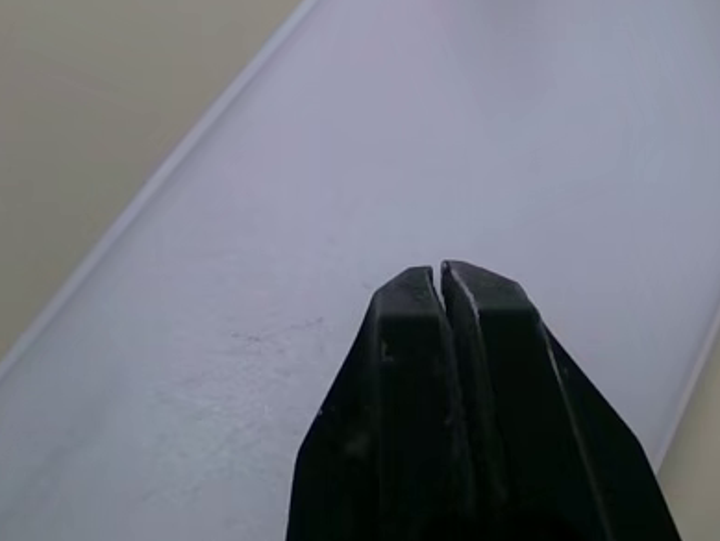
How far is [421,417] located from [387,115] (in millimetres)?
68

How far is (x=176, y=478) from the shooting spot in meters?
0.102

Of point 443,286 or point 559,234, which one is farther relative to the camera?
point 559,234

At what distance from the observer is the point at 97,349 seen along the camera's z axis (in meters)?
0.110

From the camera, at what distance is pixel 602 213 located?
0.370 feet

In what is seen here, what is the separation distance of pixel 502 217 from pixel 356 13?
0.050 m

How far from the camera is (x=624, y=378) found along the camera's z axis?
105mm

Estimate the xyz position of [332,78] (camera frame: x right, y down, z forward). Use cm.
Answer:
(-0.5, -3.4, 12.7)

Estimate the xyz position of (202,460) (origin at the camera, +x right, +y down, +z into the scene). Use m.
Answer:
(-0.021, 0.026, 0.102)

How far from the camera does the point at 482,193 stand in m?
0.115

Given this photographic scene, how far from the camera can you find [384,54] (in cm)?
12.8

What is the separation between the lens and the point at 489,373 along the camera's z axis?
2.72 inches

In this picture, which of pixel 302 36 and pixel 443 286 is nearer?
pixel 443 286

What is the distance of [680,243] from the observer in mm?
111

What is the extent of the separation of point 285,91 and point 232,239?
0.098ft

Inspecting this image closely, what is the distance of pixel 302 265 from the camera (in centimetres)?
11.3

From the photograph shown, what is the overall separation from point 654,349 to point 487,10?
0.219ft

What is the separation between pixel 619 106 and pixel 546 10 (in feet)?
0.079

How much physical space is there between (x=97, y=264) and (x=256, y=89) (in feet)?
0.133

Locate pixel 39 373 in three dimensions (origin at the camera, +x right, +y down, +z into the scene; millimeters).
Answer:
(-48, 15, 110)
